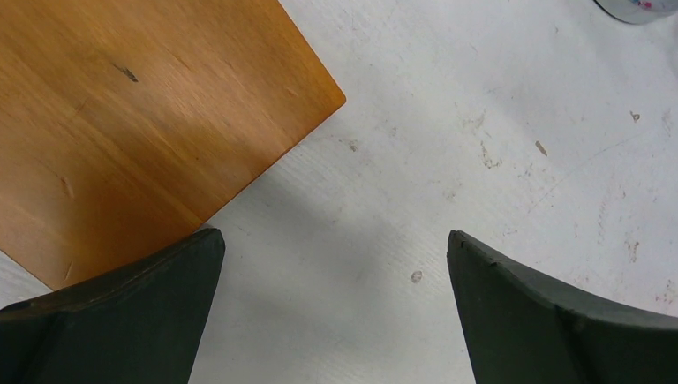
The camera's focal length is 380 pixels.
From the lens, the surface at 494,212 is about 21.7 cm away.
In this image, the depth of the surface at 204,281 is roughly 13.1 cm.
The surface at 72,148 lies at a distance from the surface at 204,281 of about 5.9 cm.
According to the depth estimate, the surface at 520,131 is 21.8 cm from the camera.
